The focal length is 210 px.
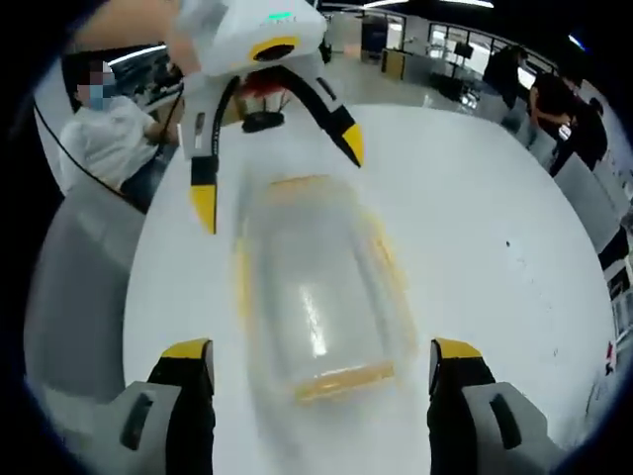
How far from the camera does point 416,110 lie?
50.6 centimetres

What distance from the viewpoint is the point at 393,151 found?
14.03 inches

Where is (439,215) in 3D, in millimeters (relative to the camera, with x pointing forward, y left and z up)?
(269, -175, 40)

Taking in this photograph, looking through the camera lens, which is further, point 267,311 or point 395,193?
point 395,193

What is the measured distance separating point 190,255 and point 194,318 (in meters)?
0.09

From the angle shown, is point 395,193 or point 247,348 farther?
point 395,193

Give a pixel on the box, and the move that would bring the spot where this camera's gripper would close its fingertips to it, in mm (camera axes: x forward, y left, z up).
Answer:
[316,297], offset (84, 14, -1)

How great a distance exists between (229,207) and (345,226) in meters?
0.17

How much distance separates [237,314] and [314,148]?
12.08 inches

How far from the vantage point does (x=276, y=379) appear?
16.5 cm

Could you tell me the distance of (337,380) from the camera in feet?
0.54

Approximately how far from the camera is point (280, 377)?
16.7 cm

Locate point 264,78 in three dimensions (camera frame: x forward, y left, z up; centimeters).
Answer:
(13.6, 4.8, 14.3)

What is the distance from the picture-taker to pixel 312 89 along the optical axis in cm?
13.8

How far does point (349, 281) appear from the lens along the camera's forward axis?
0.22m

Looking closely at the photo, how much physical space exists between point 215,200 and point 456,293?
268 millimetres

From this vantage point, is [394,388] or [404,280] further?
[404,280]

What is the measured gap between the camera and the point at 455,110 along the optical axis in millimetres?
2518

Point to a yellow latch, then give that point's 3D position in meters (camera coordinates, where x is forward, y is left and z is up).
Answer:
(344, 379), at (0.165, -0.023, -0.128)
